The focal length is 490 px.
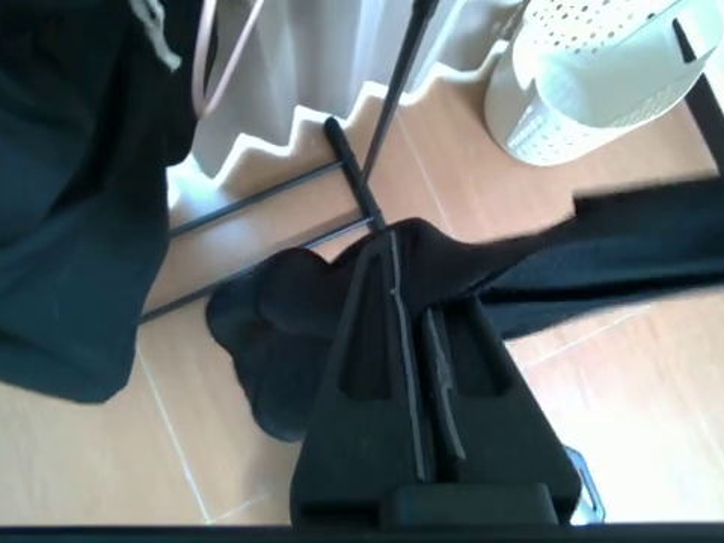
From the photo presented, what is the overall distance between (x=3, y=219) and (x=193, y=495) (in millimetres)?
994

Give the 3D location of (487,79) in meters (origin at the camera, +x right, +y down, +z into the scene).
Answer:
(0.346, -0.531, 1.354)

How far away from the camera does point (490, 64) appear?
1.32m

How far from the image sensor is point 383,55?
115.4cm

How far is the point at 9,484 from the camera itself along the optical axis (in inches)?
42.71

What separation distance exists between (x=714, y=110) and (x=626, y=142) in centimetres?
24.3

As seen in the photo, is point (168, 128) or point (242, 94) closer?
point (168, 128)

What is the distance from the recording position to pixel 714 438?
50.18 inches

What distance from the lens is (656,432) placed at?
126.3cm

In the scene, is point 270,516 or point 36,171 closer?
point 36,171

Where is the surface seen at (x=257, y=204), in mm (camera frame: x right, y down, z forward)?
(-262, -170, 1243)

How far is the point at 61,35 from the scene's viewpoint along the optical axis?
31.9cm

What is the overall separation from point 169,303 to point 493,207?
2.794ft

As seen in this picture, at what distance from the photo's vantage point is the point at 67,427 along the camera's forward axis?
1.12 metres

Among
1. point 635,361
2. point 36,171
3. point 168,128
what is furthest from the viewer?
point 635,361

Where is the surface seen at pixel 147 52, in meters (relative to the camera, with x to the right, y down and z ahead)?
(-0.192, -0.197, 0.442)

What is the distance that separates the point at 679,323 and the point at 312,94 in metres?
1.13

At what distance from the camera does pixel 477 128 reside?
1.33 metres

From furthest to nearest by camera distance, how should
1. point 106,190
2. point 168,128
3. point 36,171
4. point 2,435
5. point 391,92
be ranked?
point 2,435, point 391,92, point 168,128, point 106,190, point 36,171

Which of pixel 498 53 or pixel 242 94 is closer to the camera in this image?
pixel 242 94

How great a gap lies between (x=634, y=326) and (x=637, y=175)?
1.399ft

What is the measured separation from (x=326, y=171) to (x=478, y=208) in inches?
16.13

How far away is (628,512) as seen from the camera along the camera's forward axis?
1.23 meters
